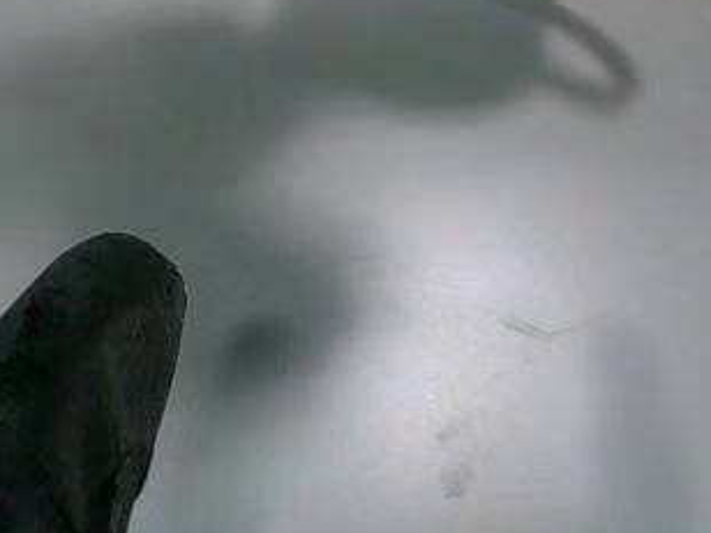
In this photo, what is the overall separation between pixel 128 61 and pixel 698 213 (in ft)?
0.56

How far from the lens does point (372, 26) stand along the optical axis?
0.959 feet

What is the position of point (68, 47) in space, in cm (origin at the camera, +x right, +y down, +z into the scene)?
(-8.4, -6.4, 27.3)

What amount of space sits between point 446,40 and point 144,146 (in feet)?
0.34

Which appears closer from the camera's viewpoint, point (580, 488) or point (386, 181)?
point (580, 488)

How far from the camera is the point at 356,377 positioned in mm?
213

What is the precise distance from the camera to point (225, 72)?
0.27 m

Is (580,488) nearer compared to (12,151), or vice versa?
(580,488)

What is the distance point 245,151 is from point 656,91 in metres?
0.13

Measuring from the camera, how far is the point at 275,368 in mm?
213

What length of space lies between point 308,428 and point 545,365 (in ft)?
0.19

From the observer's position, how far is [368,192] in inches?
9.77

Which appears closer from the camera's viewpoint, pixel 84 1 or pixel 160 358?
pixel 160 358

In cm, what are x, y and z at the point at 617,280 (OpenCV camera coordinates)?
(6.8, 0.4, 23.7)

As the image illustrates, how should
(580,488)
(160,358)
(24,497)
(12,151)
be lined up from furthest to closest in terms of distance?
(12,151), (580,488), (160,358), (24,497)

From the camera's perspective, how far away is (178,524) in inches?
7.48

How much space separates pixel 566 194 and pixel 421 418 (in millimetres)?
83

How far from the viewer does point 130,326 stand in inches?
3.47

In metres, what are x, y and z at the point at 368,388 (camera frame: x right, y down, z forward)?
(0.003, 0.027, 0.212)

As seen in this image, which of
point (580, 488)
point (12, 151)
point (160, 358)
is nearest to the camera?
point (160, 358)

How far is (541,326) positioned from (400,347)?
0.04 metres

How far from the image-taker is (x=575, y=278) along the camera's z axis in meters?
0.24

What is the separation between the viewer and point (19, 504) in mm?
68
